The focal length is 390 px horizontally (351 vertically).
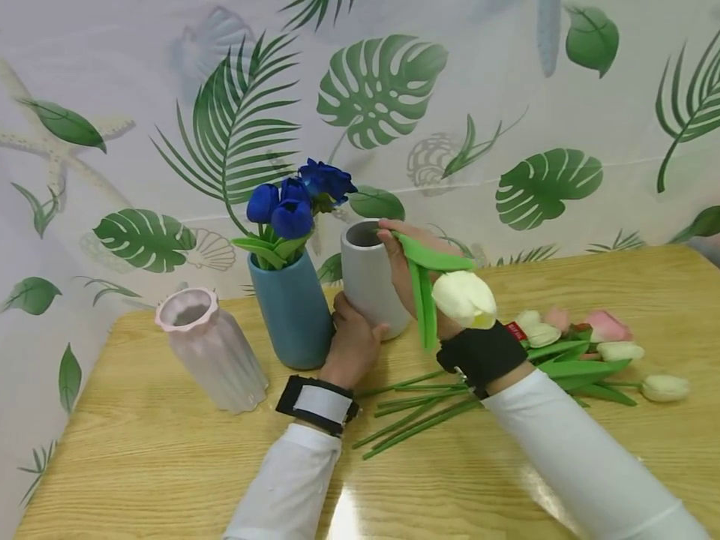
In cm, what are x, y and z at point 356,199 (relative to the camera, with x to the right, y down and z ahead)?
(-0.5, -11.3, 55.7)

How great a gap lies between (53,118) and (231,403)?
438 millimetres

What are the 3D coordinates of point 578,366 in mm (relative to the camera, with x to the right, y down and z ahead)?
(252, 124, 483)

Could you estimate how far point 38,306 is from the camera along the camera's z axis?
1.576 feet

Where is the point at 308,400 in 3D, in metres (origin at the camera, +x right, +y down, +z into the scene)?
(-0.059, 0.164, 0.436)

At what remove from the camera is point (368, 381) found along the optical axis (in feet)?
1.791

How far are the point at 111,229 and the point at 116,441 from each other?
1.100 ft

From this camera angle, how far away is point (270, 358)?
597 millimetres

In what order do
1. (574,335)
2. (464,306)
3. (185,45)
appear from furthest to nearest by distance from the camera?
(574,335) > (185,45) > (464,306)

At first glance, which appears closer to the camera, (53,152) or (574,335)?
(53,152)

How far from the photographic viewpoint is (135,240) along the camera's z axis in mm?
562

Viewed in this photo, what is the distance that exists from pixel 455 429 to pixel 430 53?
1.564 feet

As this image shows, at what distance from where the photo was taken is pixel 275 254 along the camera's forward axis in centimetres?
37.9

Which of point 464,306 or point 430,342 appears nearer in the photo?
point 464,306

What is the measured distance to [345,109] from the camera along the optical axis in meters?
0.458

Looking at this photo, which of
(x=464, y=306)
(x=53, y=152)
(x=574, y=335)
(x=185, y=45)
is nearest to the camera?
(x=464, y=306)

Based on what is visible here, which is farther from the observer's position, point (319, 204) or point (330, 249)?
point (330, 249)

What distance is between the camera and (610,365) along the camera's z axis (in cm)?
47.2

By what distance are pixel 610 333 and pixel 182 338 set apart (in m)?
0.521

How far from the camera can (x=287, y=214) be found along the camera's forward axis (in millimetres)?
294

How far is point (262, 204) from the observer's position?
364 millimetres

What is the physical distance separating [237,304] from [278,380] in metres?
0.203

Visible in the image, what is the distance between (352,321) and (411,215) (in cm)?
20.1
